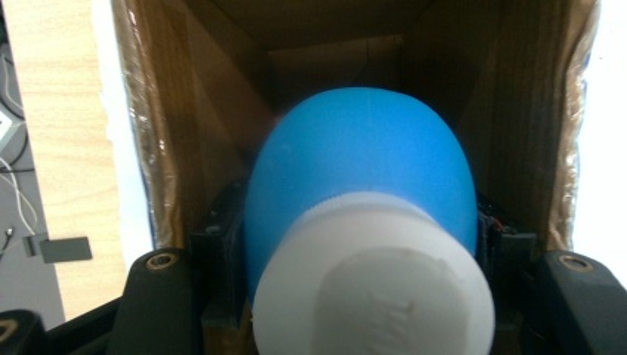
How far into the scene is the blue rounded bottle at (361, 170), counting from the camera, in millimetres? I'd say 72 millimetres.
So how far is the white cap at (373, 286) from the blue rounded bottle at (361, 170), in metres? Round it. 0.03 metres
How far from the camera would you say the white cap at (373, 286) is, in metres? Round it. It's about 0.05 metres away.
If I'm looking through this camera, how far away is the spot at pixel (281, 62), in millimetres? The depth is 224 millimetres.
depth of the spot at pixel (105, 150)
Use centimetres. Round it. 27 centimetres, roughly.
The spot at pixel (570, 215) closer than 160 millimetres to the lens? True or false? true
